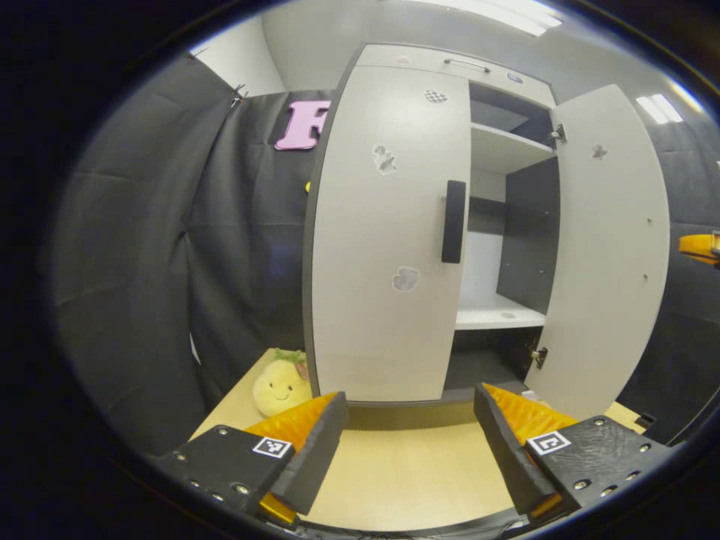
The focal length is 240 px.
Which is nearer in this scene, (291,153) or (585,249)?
(585,249)

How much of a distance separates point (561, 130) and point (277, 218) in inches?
37.25

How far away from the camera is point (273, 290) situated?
2.920 feet

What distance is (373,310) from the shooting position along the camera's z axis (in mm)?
414

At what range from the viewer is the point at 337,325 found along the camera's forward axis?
42.0 cm

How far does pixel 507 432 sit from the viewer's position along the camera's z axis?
0.071m

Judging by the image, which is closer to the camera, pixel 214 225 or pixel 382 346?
pixel 382 346

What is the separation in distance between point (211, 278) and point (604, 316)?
3.958ft

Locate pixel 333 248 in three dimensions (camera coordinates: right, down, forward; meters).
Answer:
(-0.045, -0.040, 0.399)

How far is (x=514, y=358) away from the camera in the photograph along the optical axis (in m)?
0.550

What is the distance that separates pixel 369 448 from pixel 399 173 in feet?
2.208

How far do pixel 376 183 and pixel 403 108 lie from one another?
0.624 ft

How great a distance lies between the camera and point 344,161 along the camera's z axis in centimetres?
37.5

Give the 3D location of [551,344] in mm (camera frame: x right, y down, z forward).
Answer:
(435, 203, 399)

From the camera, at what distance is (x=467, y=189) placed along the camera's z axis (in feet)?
1.251

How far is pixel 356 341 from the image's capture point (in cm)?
42.4

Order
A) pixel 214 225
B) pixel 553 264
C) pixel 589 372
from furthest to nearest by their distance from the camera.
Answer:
pixel 214 225 → pixel 553 264 → pixel 589 372
